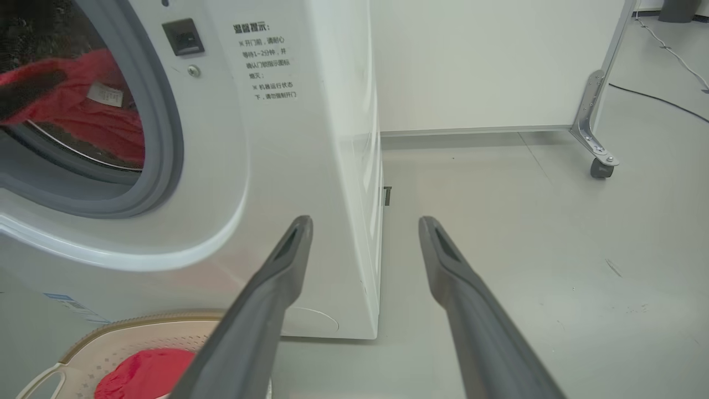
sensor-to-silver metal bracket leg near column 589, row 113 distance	74.3 cm
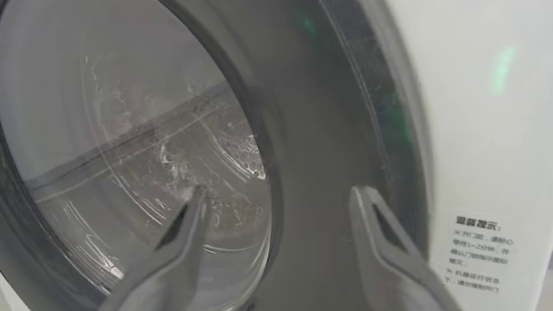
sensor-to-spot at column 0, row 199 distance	38.7 cm
